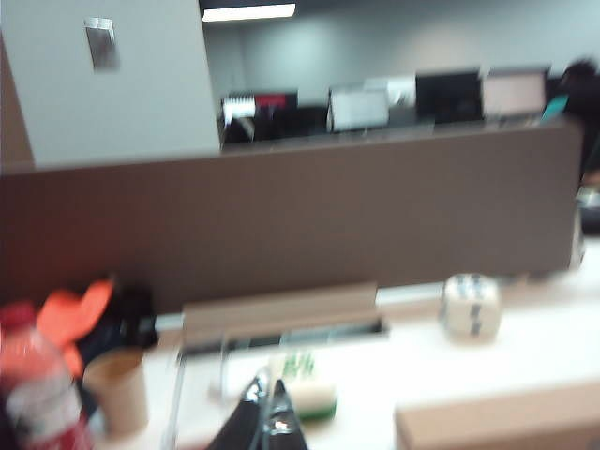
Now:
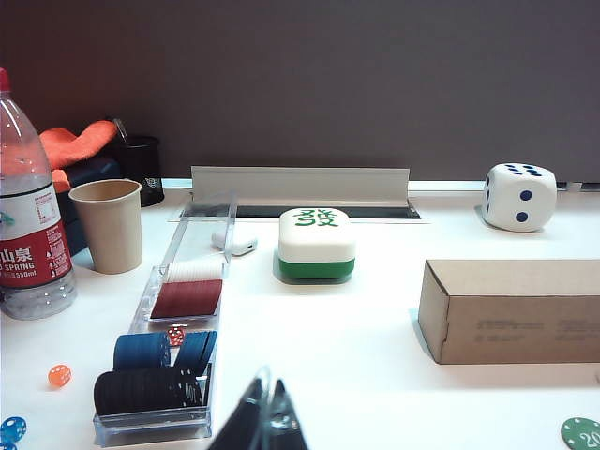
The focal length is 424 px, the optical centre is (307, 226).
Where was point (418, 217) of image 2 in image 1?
[389, 330]
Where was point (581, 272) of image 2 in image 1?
[518, 407]
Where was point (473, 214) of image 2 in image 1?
[437, 321]
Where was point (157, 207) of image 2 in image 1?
[155, 351]
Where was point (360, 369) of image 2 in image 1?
out of view
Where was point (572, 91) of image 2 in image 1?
[502, 203]
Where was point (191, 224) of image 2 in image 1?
[188, 370]
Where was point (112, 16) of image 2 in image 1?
[103, 192]
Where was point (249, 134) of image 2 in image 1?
[232, 270]
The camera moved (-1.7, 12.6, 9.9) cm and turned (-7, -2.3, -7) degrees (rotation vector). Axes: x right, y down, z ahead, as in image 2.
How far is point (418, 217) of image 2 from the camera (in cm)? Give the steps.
Same point in image 1: (389, 330)
Lens distortion: small
Without the rotation = (389, 330) rotated by (7, 2.3, 7) degrees = (395, 287)
Shift in y = 287 - 217 = 70 px
Pixels from centre = 287 - 226 = 61 px
Depth = (focal length * move down - pixels from centre * move ahead) / shift = (424 * 12.6 - 61 * 9.9) / 70 = (5342.4 - 603.9) / 70 = 4738.5 / 70 = 67.7 cm
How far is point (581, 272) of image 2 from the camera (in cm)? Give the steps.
Same point in image 1: (518, 407)
Lens distortion: small
Without the rotation = (518, 407) rotated by (7, 2.3, 7) degrees = (509, 376)
Shift in y = 376 - 272 = 104 px
Pixels from centre = 376 - 226 = 150 px
Depth = (focal length * move down - pixels from centre * move ahead) / shift = (424 * 12.6 - 150 * 9.9) / 104 = (5342.4 - 1485) / 104 = 3857.4 / 104 = 37.1 cm
